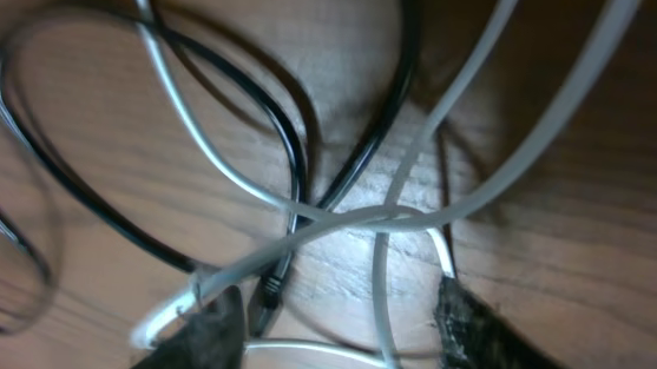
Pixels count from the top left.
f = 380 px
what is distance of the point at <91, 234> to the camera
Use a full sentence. The point at <91, 234> appears at a camera distance of 16.4 cm.
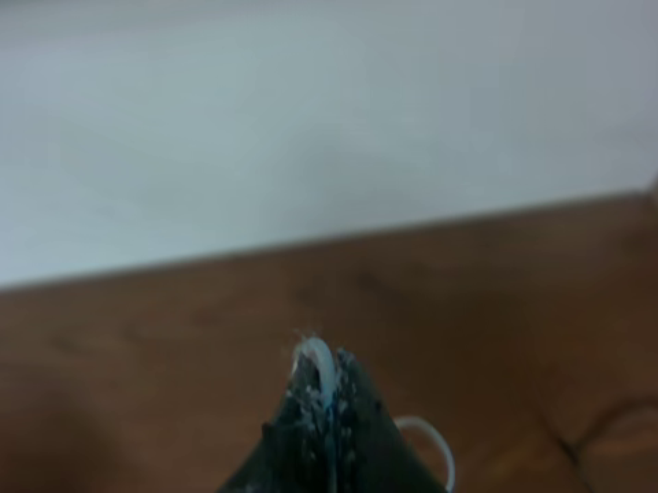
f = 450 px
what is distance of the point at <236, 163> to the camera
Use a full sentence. The point at <236, 163> appears at a camera distance of 54.3 cm.
